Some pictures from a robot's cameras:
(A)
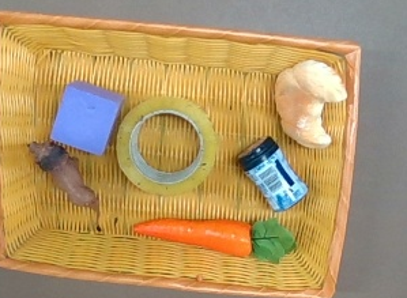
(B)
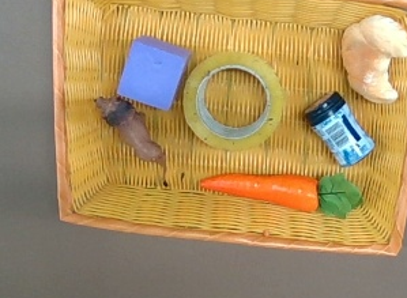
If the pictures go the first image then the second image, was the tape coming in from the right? No
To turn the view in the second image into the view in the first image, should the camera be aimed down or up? Up
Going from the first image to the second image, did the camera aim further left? Yes
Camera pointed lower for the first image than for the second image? No
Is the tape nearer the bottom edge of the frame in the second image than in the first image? No
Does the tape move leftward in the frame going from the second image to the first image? Yes
